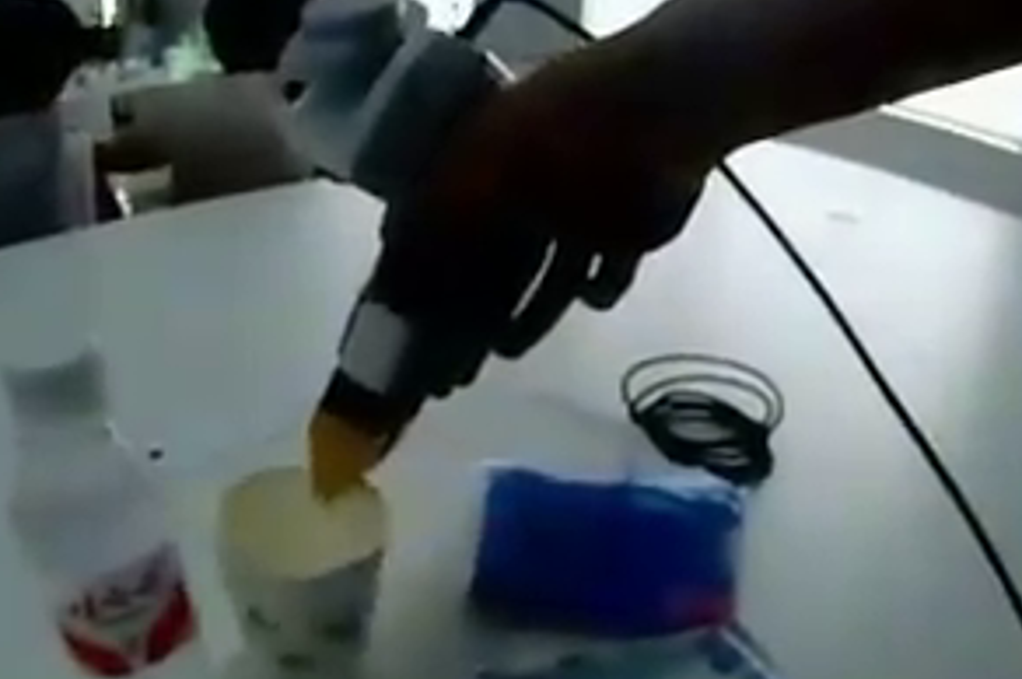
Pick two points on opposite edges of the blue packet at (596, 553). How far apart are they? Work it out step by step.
True size ≈ 13.1 cm
Edges: (477, 543), (735, 565)
Apparent size = √((735 − 477)² + (565 − 543)²) = 259 px
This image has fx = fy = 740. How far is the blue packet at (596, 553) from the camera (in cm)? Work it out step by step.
Distance from the camera = focal length × true size ÷ apparent size = 740 × 13.1 ÷ 259 = 37.4 cm
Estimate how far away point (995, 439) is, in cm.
45.2
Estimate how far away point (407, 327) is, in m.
0.219
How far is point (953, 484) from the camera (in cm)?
39.7
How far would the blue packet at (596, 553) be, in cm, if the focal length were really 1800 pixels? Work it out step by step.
Distance from the camera = focal length × true size ÷ apparent size = 1800 × 13.1 ÷ 259 = 91.0 cm
